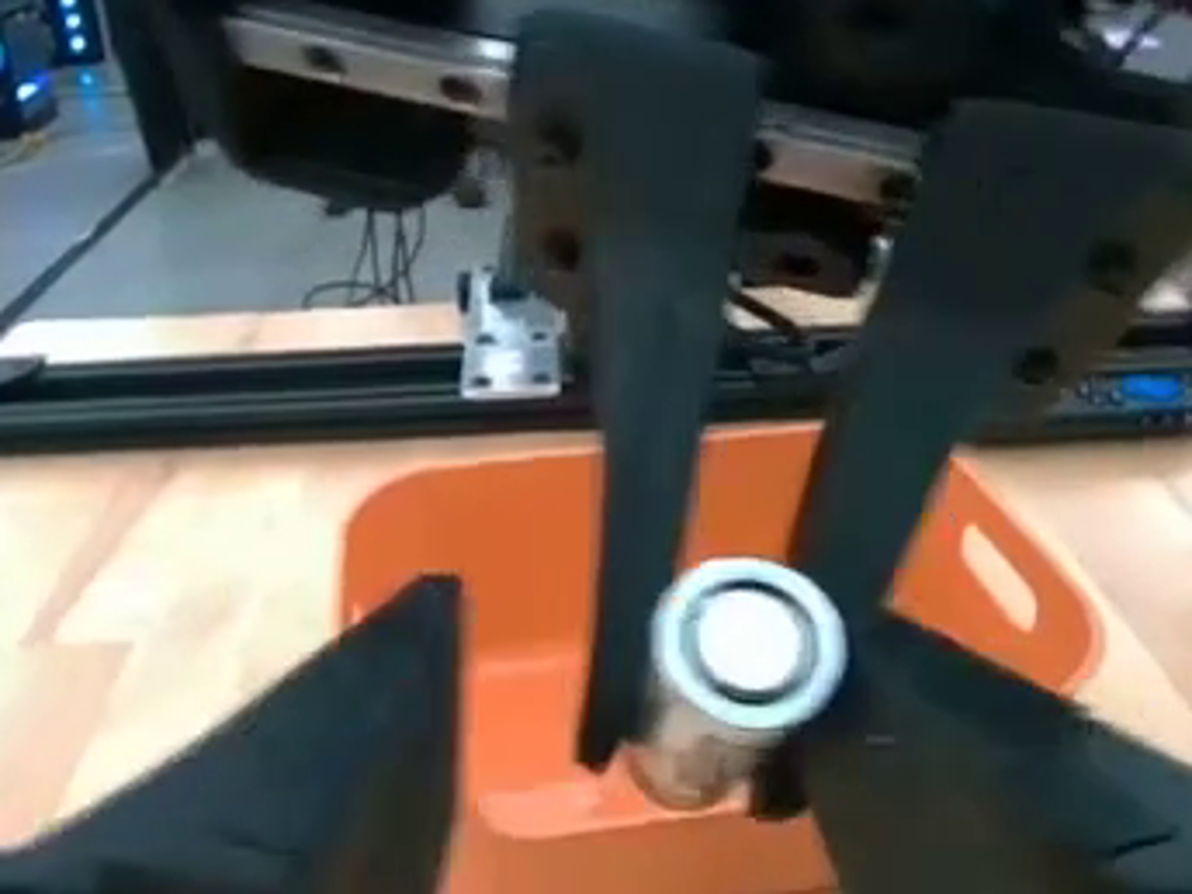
The answer for where the orange tray near <570, 854> is vertically in the image relative to the small silver battery near <746, 628> is down.
Pushing the orange tray near <570, 854> to the small silver battery near <746, 628> moves it, in depth from the camera, closer
